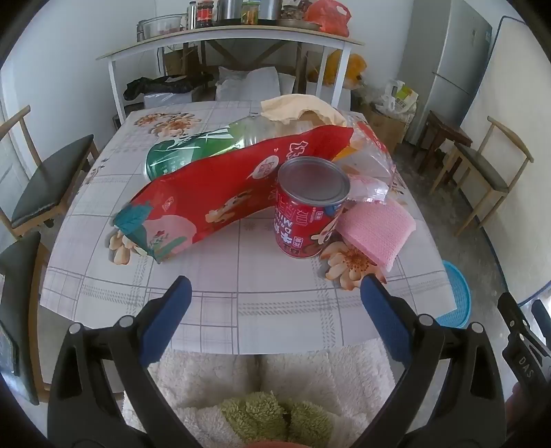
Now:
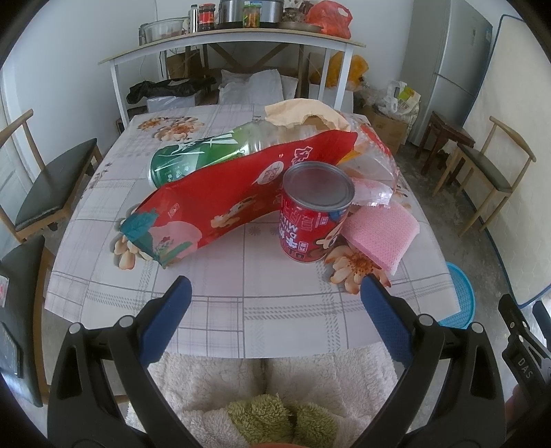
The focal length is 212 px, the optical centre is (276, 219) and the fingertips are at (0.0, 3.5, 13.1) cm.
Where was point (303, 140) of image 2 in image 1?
[299, 135]
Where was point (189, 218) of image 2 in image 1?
[184, 212]
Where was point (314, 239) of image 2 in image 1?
[309, 234]
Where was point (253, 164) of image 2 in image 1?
[248, 158]
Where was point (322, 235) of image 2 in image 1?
[317, 230]
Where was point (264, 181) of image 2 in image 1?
[259, 175]
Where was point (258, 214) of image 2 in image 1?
[253, 209]
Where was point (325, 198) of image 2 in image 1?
[320, 193]
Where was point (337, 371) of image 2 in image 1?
[332, 368]
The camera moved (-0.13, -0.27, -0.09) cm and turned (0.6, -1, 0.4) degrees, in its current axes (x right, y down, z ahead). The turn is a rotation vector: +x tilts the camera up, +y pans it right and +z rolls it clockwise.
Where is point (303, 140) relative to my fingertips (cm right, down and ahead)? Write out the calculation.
Same point in image 1: (299, 135)
Lens distortion: small
Without the rotation = (299, 135) rotated by (-0.6, 1, -0.4) degrees = (302, 137)
Shift in y = 137 - 140 = -3 px, too small to triangulate
Depth by eye ≈ 16.1 cm
Right of the camera ≈ 2.2 cm
Down from the camera ≈ -6.3 cm
From the fingertips = (right, down, depth) - fingertips = (2.2, -6.3, 16.1) - (0.0, 3.5, 13.1) = (2.2, -9.8, 3.0) cm
Between the fingers? no
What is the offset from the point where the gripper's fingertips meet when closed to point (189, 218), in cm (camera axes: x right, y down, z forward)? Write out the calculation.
Same point in image 1: (184, 212)
Lens distortion: small
Without the rotation = (184, 212) rotated by (-0.6, 1, -0.4) degrees = (188, 215)
Shift in y = 215 - 218 = -3 px, too small to triangulate
Depth by eye ≈ 15.8 cm
Right of the camera ≈ -6.9 cm
Down from the camera ≈ -0.1 cm
From the fingertips = (right, down, depth) - fingertips = (-6.9, -0.1, 15.8) - (0.0, 3.5, 13.1) = (-6.9, -3.6, 2.7) cm
Between the fingers? no
